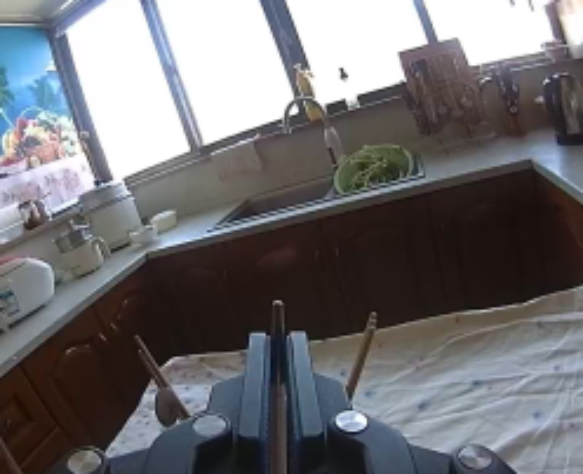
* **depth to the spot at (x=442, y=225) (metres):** 1.22
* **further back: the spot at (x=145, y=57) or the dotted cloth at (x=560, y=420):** spot at (x=145, y=57)
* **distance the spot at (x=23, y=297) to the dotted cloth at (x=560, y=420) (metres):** 1.44
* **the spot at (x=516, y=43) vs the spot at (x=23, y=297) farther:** spot at (x=516, y=43)
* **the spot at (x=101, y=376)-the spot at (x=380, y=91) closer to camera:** spot at (x=101, y=376)
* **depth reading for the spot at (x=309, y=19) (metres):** 1.78
